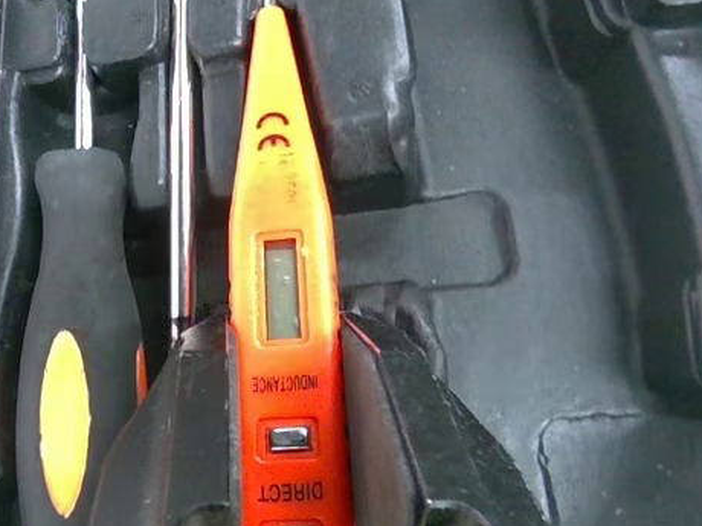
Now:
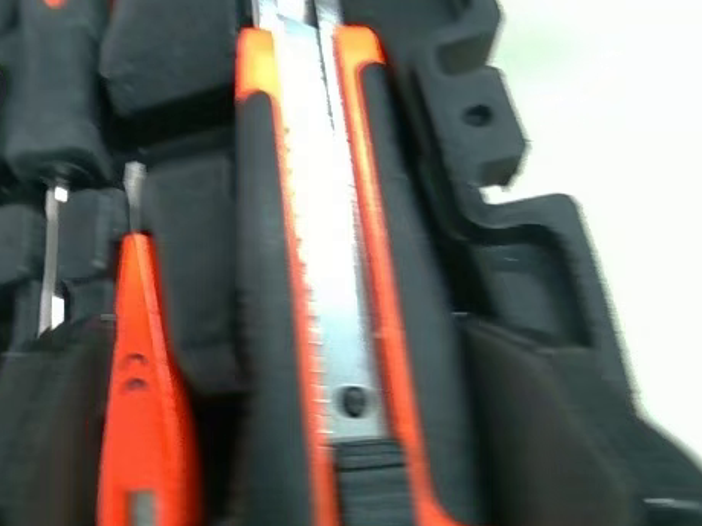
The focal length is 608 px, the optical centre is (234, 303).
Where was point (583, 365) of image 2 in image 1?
on the gripper
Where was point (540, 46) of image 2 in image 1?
out of view
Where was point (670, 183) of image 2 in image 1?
out of view
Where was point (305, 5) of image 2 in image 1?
out of view
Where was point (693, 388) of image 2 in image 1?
out of view
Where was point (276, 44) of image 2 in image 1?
out of view
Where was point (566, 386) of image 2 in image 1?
on the gripper
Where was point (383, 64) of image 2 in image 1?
out of view
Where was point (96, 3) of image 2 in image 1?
out of view
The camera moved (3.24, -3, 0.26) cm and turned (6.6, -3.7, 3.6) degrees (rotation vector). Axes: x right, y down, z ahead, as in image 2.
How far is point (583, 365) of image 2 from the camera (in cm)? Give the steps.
Same point in image 1: it moves with the camera, so can't triangulate
Depth: about 7.7 cm
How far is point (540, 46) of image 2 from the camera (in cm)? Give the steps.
Same point in image 1: out of view, so can't triangulate
Depth: about 13.0 cm
